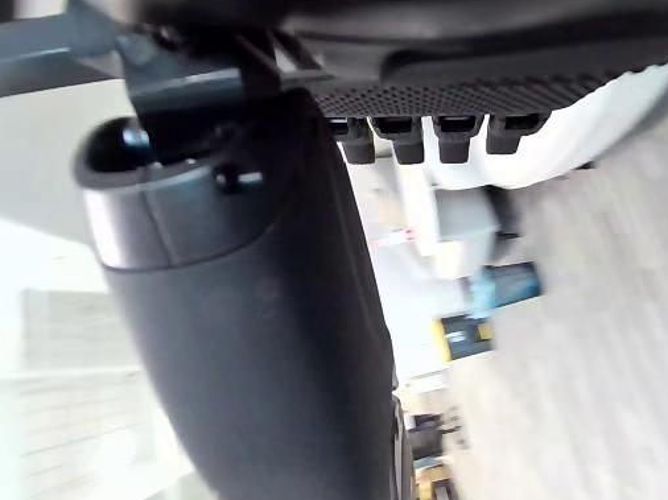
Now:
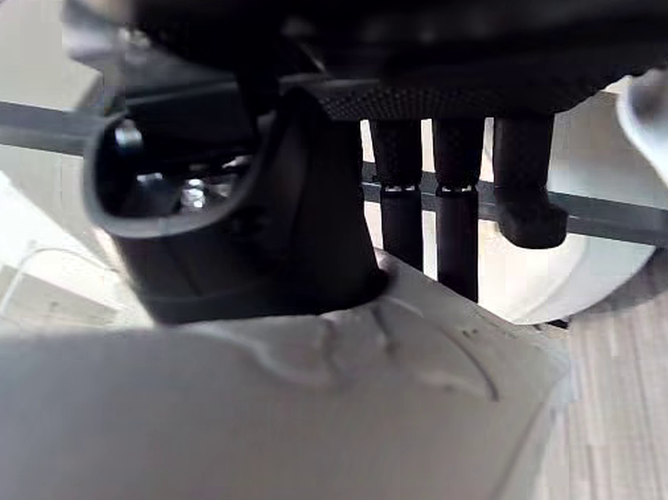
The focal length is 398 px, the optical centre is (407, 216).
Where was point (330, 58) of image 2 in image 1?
on the gripper
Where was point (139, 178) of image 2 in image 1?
moved
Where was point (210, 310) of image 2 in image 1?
on the gripper
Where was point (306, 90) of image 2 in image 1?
on the gripper
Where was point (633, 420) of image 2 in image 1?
out of view
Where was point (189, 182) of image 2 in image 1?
moved
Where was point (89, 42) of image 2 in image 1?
moved
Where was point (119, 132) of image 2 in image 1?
on the gripper
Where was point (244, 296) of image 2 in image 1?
on the gripper
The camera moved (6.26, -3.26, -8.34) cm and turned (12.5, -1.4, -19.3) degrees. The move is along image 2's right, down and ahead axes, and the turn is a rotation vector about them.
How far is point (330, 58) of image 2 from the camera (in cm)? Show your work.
Match in image 1: it moves with the camera, so can't triangulate
Depth ≈ 5.5 cm
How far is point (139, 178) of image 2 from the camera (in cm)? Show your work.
Match in image 1: it moved, so can't triangulate
Depth ≈ 5.6 cm
